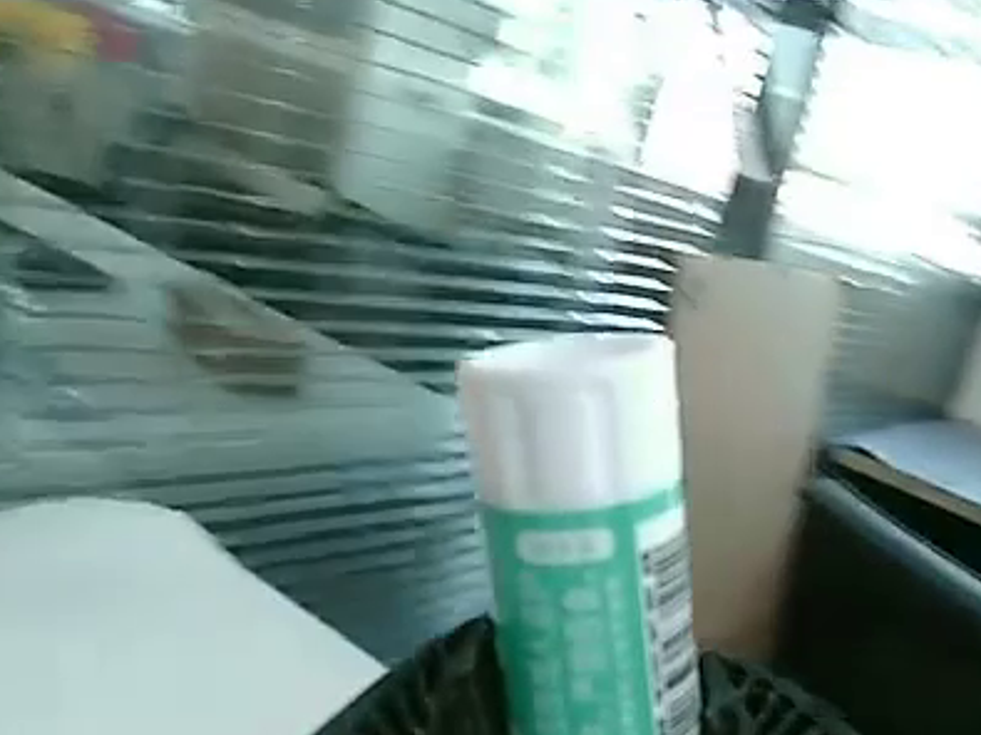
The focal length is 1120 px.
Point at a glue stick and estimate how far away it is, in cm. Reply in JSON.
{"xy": [592, 703], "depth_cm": 12.0}
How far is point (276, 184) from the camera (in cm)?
79.6
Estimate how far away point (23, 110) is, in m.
0.646
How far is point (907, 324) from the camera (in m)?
1.619
